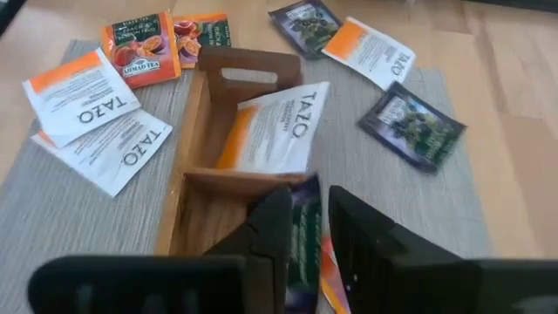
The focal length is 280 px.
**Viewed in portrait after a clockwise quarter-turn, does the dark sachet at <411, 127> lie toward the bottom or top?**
bottom

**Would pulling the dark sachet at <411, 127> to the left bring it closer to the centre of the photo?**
yes

